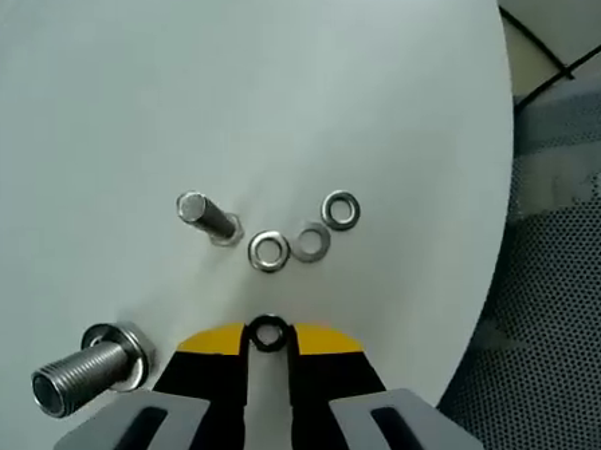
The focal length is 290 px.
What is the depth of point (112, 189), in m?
0.143
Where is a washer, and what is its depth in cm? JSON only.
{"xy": [340, 224], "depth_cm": 13.6}
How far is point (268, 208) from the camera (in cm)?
13.9
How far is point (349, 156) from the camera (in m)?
0.144
